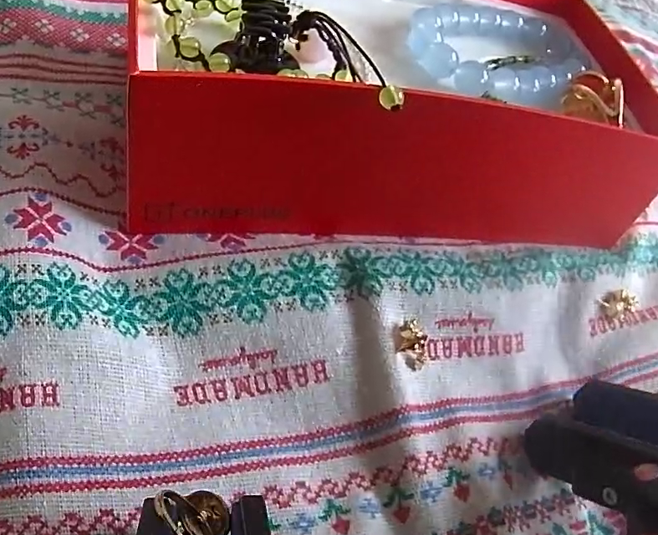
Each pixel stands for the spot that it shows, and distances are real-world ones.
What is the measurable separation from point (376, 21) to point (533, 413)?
13.9 centimetres

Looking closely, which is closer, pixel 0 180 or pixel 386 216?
pixel 0 180

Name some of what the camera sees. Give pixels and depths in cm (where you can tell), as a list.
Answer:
- small gold ring (187, 522)
- red box (378, 170): 17.1 cm

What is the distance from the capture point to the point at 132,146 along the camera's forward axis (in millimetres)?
146

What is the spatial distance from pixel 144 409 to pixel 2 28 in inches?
6.23

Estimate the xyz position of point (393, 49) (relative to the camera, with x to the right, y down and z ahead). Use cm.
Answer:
(2.4, -7.4, 19.9)

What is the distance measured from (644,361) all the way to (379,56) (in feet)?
0.458

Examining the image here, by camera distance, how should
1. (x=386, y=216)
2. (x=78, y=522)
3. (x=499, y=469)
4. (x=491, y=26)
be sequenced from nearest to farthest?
(x=78, y=522) → (x=499, y=469) → (x=386, y=216) → (x=491, y=26)

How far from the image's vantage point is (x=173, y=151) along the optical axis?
0.495 ft

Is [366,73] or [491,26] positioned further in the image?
[491,26]

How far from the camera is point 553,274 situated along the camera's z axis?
0.206 m

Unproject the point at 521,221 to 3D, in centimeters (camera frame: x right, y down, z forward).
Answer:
(6.6, -1.6, 20.2)

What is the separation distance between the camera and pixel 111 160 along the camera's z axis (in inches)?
7.26

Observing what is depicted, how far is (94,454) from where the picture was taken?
0.424 ft

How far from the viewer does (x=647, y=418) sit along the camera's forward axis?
162mm

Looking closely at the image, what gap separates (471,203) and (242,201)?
2.79 inches

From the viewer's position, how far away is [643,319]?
0.690 feet

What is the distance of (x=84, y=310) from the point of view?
0.480 ft
